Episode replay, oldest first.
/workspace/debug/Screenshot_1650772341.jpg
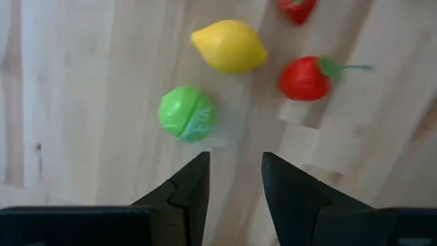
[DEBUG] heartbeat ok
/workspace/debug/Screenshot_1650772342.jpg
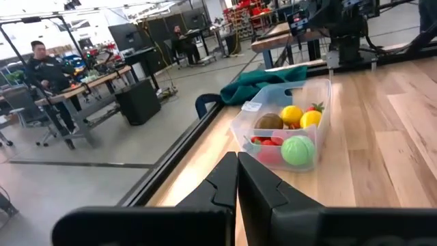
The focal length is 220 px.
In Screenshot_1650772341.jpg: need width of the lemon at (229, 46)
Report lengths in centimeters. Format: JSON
{"answer_cm": 4.6}
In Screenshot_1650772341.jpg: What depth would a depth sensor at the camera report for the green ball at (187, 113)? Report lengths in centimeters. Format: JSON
{"answer_cm": 18.4}
